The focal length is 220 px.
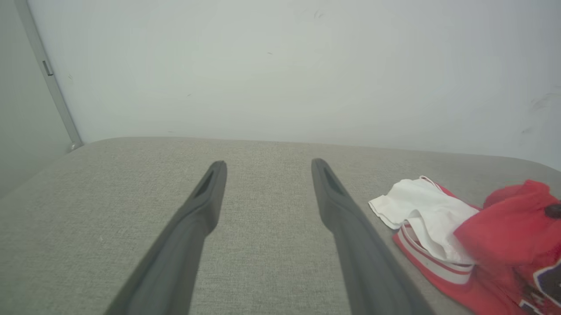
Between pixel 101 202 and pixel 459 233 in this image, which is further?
pixel 101 202

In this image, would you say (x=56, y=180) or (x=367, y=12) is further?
(x=367, y=12)

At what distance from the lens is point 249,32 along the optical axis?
0.498 meters

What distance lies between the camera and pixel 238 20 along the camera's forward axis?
48.6cm

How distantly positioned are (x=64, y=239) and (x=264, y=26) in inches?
20.15

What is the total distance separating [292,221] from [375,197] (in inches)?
5.23

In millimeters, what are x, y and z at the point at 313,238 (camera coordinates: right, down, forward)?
(39, 98, 241)

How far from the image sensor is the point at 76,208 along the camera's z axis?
259 millimetres

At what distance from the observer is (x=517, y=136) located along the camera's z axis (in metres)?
0.653

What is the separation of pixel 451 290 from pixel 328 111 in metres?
0.470

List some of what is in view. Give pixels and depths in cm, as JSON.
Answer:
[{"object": "garment", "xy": [482, 245], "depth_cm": 17.8}]

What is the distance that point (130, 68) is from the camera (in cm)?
52.8

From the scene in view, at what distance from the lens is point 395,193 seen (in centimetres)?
28.7

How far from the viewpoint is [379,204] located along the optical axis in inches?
11.39

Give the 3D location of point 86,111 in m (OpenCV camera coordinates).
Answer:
(-0.537, -0.111, 0.583)

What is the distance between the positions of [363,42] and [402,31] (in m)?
0.096

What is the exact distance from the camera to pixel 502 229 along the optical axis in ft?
0.578

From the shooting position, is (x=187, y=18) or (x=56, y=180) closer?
(x=56, y=180)
